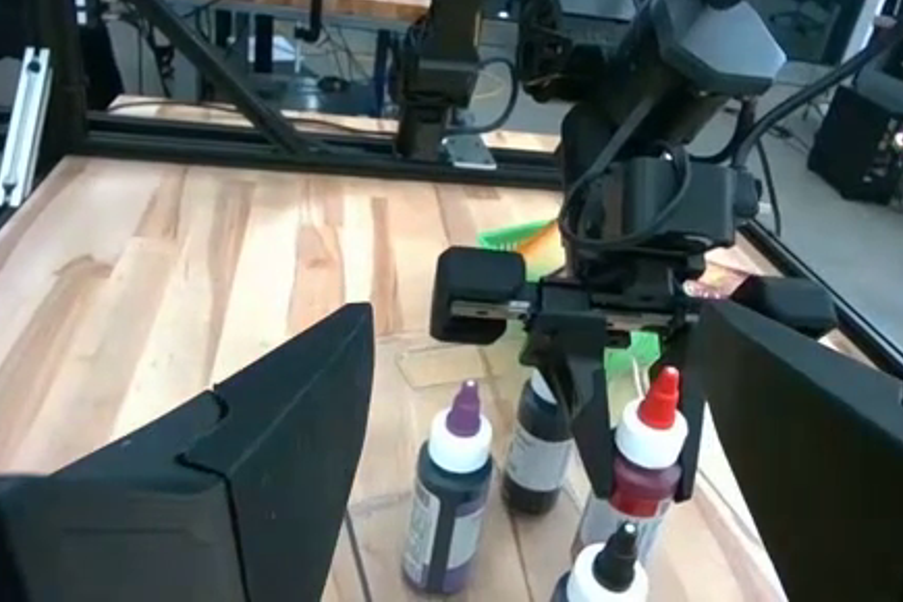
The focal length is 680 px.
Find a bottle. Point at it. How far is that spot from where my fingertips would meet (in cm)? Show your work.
Where the fingertips would meet: pixel (554, 337), depth ≈ 10.9 cm
Bottle: pixel (453, 480), depth ≈ 29.4 cm
Ahead = object depth - fingertip depth = 29.4 - 10.9 = 18.5 cm
Right of the fingertips ≈ -2.6 cm
Down from the fingertips ≈ 9.4 cm
Straight-line distance = sqrt(ahead^2 + right^2 + down^2) = sqrt(18.5^2 + (-2.6)^2 + 9.4^2) = 20.9 cm
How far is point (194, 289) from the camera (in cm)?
51.8
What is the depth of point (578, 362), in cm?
30.7
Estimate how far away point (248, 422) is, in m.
0.07
